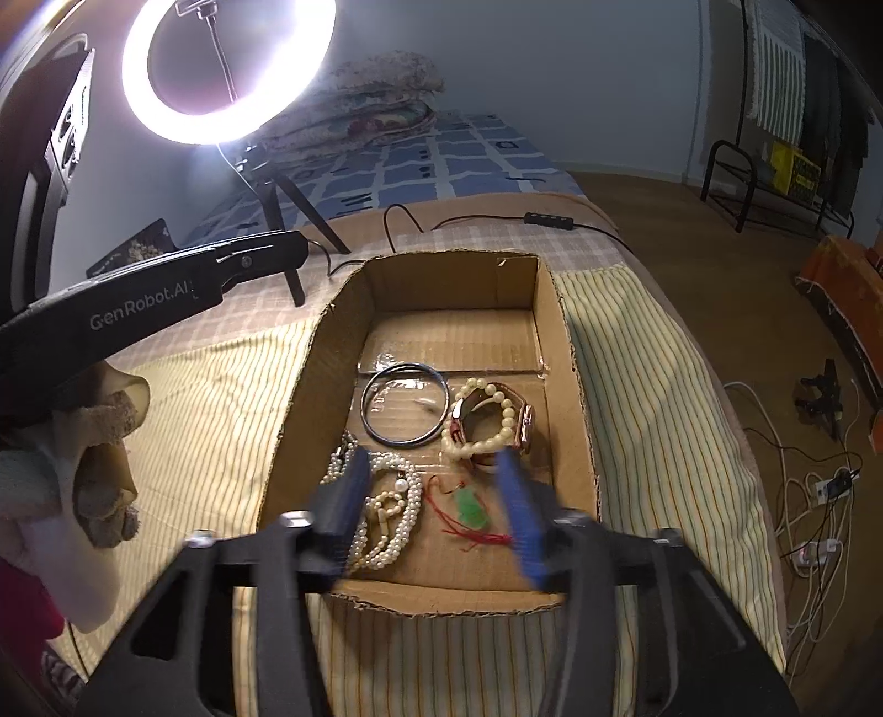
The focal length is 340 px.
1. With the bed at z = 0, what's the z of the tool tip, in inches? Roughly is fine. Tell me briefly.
The fingertips are 4 in off the bed.
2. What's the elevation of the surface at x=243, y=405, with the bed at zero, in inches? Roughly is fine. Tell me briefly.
Relative to the bed, the height of the surface at x=243, y=405 is 0 in.
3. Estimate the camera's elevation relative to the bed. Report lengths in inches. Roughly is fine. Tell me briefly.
The lens's height over the bed is 9 in.
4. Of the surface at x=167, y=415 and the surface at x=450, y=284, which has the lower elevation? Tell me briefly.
Of the surface at x=167, y=415 and the surface at x=450, y=284, the surface at x=167, y=415 is lower.
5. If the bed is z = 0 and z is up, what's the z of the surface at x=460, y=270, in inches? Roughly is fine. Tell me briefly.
The surface at x=460, y=270 is 2 in above the bed.
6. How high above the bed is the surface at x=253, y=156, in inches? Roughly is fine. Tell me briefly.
Measured up from the bed, the surface at x=253, y=156 is at 7 in.
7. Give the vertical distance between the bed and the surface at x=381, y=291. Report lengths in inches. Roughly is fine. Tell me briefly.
Relative to the bed, the height of the surface at x=381, y=291 is 1 in.
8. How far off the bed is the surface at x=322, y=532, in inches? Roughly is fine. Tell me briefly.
The surface at x=322, y=532 is 6 in above the bed.
